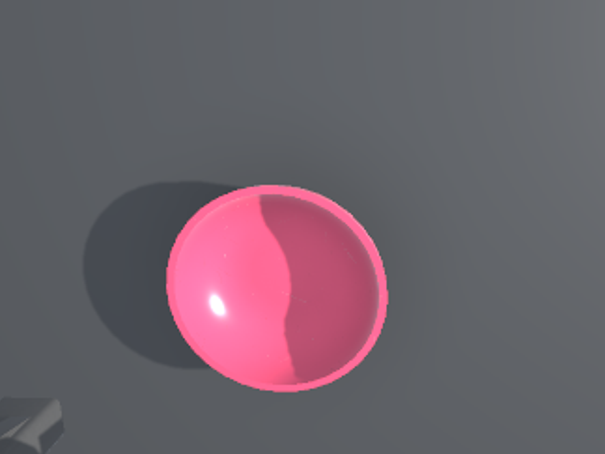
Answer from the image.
Prompt: Let me know whether the surface at (168, 47) is farther from the camera than 39 centimeters. (Y/N)
Response: N.

Prompt: camera to the surface at (236, 98) distance pls
Response: 23 centimeters.

Prompt: What's the distance from my viewpoint to the surface at (266, 45)?
Response: 22 centimeters.

Prompt: Tell me the distance from the viewpoint to the bowl at (277, 288).
Response: 25 centimeters.

Prompt: Is the surface at (385, 120) farther from the camera than the surface at (365, 423), or is it the other way around?
Response: The surface at (365, 423).

Prompt: Could you estimate how far the surface at (34, 6) is from the camera?
Response: 24 centimeters.

Prompt: What distance separates the surface at (299, 210) from the camera?
Response: 24 centimeters.

Prompt: how far is the surface at (34, 6) from the bowl at (277, 288) in real life
Response: 15 centimeters.

